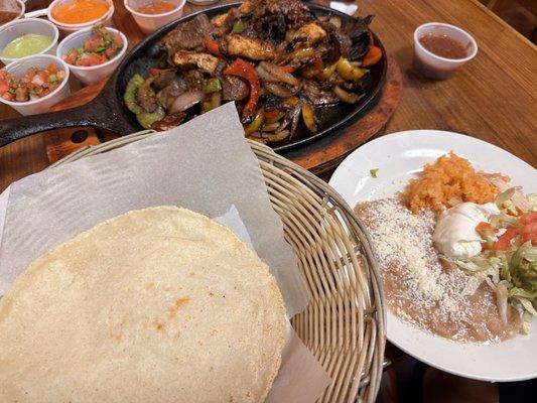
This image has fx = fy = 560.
From the wooden skillet holder at (304, 155) to the plastic salsa cup at (436, 60) it is 183 mm.
From the clear plastic cup at (91, 70) to the refried beans at (429, 278) it is 376 mm.
From the spot at (372, 280) to the spot at (170, 237) it is 141 mm.
From the spot at (31, 247) to the spot at (176, 60) it is 229 mm.
The distance from the camera to the spot at (31, 247) is 407 mm.
